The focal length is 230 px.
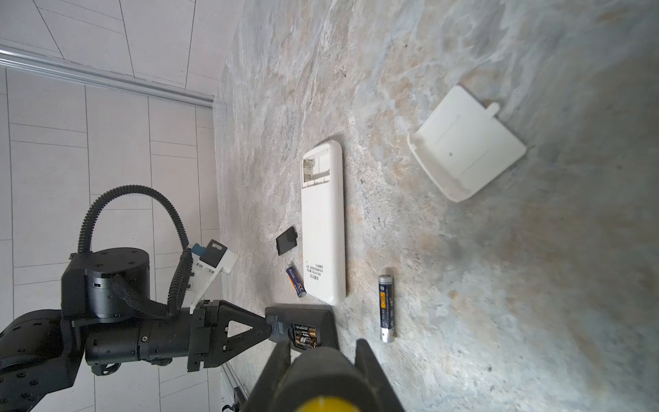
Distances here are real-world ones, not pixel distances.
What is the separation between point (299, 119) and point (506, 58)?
19.7 centimetres

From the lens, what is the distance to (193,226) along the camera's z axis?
71.6cm

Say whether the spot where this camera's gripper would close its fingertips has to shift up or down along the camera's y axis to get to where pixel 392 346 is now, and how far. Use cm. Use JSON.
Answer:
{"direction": "down", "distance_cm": 3.3}

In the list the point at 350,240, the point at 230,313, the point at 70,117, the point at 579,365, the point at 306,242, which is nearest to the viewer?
the point at 579,365

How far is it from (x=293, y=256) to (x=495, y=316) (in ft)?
0.700

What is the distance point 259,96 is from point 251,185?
0.457ft

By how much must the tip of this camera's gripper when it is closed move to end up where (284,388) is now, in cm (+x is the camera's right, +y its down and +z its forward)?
(-0.8, -0.8, -3.1)

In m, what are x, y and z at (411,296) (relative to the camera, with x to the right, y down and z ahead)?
(0.062, 0.046, 0.152)

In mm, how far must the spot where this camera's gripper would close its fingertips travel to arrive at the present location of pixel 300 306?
191

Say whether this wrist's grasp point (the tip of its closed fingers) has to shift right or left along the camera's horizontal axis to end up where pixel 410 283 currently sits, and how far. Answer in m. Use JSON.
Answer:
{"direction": "right", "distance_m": 0.062}

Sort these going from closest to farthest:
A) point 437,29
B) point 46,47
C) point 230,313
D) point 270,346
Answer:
point 437,29
point 230,313
point 270,346
point 46,47

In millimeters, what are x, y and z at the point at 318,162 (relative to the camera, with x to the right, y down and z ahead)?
(0, -51, 213)

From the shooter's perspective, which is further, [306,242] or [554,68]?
[306,242]

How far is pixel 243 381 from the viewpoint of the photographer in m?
0.508

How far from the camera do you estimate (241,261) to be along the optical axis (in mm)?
497

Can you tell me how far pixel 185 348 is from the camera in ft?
0.913

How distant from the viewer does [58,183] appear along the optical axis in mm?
572

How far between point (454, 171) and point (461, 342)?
8.7cm

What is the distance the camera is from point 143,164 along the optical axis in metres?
0.661

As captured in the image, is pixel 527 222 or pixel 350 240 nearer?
pixel 527 222

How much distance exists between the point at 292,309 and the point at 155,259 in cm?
58.0

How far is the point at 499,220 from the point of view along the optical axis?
0.110 metres

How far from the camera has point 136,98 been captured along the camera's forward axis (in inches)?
25.97

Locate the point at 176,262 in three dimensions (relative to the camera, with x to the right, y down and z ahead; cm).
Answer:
(-41.7, 11.3, 68.8)

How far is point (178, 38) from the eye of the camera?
528 mm

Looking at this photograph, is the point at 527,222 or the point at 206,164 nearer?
the point at 527,222

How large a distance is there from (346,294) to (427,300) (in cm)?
7.8
